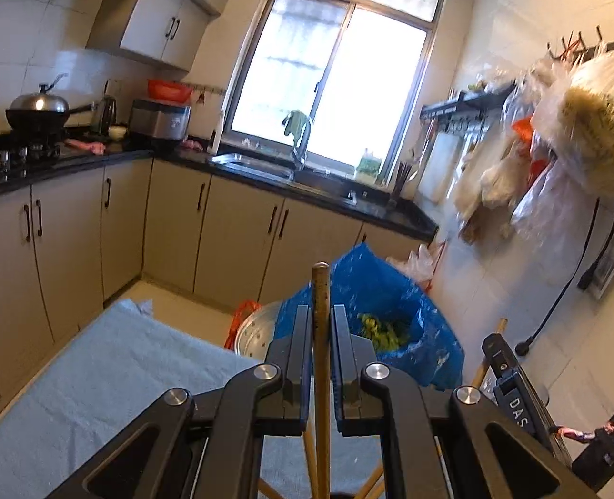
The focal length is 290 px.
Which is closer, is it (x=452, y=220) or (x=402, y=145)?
(x=452, y=220)

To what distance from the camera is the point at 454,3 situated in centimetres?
124.2

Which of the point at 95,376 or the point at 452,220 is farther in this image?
the point at 452,220

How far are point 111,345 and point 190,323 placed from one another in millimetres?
1108

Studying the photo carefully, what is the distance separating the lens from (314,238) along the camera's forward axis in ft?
4.356

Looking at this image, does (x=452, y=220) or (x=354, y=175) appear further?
(x=354, y=175)

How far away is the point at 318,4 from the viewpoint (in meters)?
1.465

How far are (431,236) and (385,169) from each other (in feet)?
2.201

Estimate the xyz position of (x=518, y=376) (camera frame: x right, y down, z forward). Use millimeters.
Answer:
(114, 71, 118)

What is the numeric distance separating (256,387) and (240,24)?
206.4cm

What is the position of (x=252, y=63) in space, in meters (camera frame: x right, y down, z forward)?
(-0.384, -1.245, 1.659)

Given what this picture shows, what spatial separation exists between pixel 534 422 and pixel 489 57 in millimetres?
1564

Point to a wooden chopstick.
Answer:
(321,378)

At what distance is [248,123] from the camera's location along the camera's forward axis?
1.803m

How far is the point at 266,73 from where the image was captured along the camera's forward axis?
168.0 cm

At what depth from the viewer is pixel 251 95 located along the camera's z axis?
173.9 cm

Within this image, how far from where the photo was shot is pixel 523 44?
68.5 cm

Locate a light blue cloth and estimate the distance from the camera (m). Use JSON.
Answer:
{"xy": [109, 378], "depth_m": 0.291}

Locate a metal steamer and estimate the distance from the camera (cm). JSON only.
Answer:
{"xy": [256, 335], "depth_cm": 76.4}

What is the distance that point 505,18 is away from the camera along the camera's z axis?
808mm

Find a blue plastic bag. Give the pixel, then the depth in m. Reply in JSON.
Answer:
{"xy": [395, 311], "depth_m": 0.705}
